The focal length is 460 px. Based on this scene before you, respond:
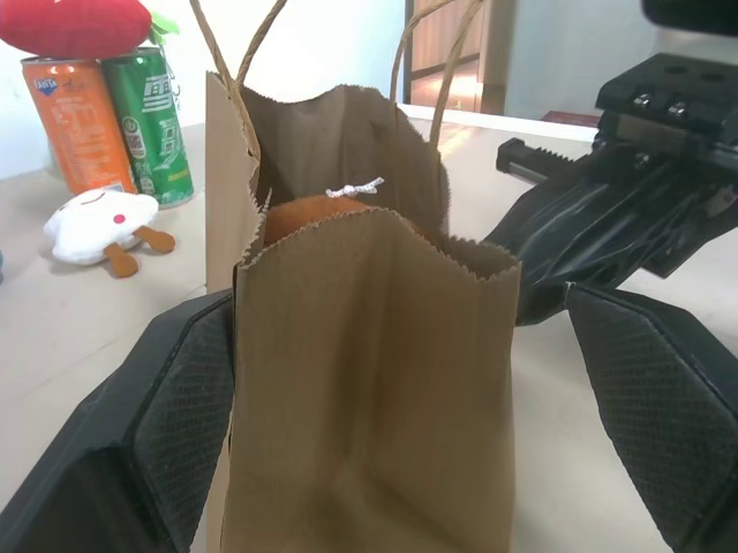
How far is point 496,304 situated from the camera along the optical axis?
0.322 ft

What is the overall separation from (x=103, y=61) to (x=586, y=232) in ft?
1.444

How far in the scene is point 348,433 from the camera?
0.431 feet

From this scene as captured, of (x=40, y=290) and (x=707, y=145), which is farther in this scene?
(x=40, y=290)

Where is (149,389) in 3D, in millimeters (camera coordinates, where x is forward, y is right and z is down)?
(61, -30, 15)

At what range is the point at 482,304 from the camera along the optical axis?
0.098 m

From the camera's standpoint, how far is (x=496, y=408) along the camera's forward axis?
109 mm

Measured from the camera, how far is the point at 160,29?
0.401m

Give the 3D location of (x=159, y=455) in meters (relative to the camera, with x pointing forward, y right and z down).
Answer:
(0.060, -0.028, 0.024)

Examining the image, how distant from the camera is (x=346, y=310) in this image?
10.6 centimetres

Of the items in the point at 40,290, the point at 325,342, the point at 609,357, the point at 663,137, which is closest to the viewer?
the point at 609,357

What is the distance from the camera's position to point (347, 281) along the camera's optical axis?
0.339ft

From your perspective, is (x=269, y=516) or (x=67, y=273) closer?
(x=269, y=516)

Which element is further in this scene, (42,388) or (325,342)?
(42,388)

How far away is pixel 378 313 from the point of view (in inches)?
4.46

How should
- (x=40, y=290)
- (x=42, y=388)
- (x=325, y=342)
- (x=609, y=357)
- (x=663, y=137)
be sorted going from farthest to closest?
(x=40, y=290)
(x=42, y=388)
(x=663, y=137)
(x=325, y=342)
(x=609, y=357)

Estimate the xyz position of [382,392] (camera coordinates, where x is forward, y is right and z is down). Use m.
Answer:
(0.129, 0.003, 0.033)

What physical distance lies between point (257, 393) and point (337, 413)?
3.5 centimetres

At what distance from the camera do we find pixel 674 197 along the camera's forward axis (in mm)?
137

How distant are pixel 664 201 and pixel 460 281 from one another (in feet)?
0.269

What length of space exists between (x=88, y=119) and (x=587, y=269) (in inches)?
16.65

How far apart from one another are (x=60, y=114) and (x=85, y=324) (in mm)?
200

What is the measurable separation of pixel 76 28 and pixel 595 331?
17.17 inches
